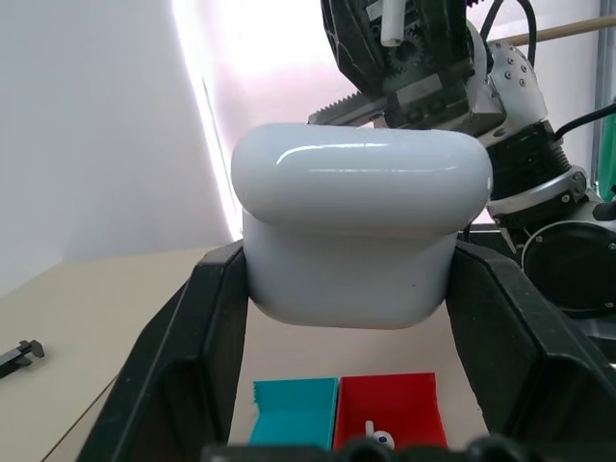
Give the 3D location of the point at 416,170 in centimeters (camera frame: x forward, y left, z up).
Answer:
(7.1, -2.0, 1.2)

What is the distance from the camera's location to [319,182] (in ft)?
0.233

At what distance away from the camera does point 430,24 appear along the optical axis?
0.441ft

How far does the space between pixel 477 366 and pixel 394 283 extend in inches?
0.95

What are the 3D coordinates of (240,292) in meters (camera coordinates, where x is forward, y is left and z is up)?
(0.089, 0.016, -0.014)

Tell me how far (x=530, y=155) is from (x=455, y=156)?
0.227 metres

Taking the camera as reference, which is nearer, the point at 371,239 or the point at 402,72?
the point at 371,239

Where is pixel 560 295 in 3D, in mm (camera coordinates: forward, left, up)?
(261, -177, -43)

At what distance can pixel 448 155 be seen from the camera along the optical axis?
2.82 inches

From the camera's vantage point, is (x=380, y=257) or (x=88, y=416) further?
(x=88, y=416)

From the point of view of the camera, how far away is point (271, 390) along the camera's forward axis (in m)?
0.295

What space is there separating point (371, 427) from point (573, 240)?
0.187 metres

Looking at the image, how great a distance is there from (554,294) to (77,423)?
0.409m

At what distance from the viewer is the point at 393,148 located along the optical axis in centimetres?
7.2

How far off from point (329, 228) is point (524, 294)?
0.125ft

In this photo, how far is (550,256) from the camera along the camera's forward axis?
25.9 centimetres

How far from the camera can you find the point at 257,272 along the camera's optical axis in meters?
0.092

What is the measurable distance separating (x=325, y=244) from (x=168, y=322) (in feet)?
0.122

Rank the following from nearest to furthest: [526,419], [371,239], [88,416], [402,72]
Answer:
[526,419]
[371,239]
[402,72]
[88,416]

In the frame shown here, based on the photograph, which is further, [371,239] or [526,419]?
[371,239]

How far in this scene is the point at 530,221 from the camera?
0.275 meters

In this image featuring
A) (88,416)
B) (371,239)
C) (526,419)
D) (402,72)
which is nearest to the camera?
(526,419)

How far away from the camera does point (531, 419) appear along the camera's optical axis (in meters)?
0.064
